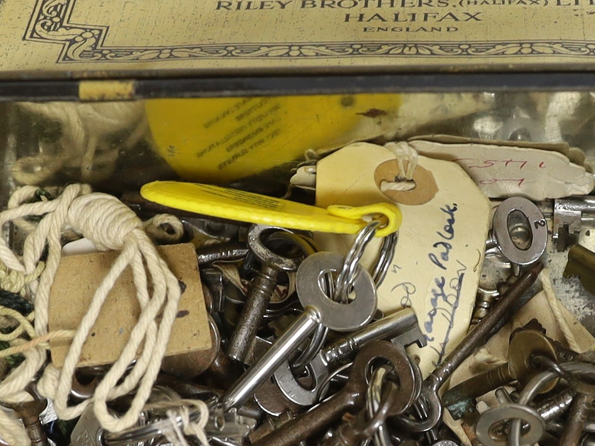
- depth to the yellow auction tag at (268, 209): 11in
- the cardboard luggage tag at (420, 241) distance to camera: 12in
